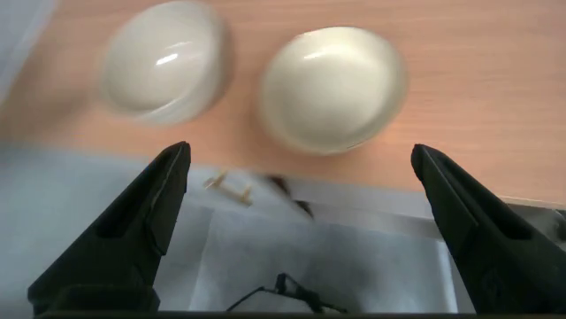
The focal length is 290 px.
The real-world width of the small bowl at pixel (334, 81) is close to sixteen centimetres.
